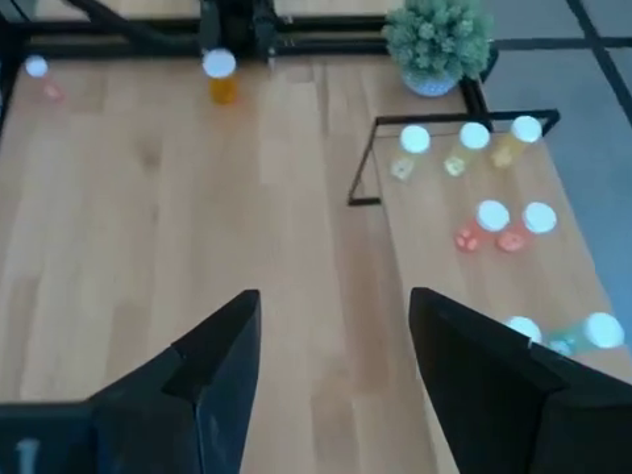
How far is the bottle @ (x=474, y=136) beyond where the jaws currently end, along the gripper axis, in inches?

12.2

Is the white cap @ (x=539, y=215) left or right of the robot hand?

right

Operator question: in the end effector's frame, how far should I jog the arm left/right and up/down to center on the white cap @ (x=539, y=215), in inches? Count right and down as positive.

7.8, 2.2

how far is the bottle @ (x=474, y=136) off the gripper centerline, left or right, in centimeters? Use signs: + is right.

15.7

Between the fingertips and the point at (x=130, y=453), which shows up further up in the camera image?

the fingertips

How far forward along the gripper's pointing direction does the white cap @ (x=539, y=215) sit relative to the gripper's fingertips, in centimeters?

25.0

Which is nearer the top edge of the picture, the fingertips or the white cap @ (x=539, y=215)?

the white cap @ (x=539, y=215)

